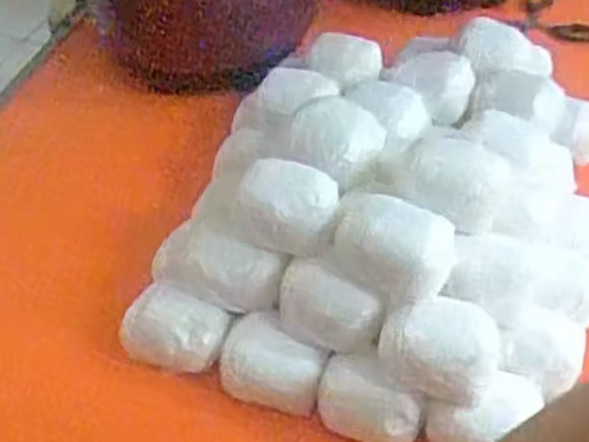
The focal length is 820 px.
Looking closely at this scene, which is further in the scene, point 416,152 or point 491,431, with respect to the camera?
point 416,152

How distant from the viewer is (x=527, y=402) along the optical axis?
554 mm

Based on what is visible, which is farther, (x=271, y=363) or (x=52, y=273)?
(x=52, y=273)

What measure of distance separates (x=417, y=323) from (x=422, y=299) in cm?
1.7

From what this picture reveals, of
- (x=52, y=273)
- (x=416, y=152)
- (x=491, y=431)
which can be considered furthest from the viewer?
(x=52, y=273)

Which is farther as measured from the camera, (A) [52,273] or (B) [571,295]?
(A) [52,273]

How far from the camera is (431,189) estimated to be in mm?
592

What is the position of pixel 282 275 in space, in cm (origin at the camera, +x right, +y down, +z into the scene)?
(-0.9, 3.9, 58.7)

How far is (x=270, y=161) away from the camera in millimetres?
603

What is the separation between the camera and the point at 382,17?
751 millimetres

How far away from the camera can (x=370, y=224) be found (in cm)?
57.9

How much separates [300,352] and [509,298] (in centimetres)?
15.2

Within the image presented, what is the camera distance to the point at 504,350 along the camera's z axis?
0.572 m

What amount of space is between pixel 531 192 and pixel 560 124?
4.61 inches

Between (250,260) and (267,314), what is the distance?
1.64 inches

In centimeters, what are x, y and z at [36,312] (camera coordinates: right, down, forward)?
(-25.3, 9.0, 79.9)

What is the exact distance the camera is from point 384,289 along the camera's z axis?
0.573 m

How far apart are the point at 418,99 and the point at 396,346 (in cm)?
25.8

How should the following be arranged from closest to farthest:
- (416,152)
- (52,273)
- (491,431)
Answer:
(491,431) < (416,152) < (52,273)

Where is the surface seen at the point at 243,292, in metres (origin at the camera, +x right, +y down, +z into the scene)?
(-0.037, 0.052, 0.595)

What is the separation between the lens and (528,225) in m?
0.627

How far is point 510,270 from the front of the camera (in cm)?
60.0

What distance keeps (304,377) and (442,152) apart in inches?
7.66
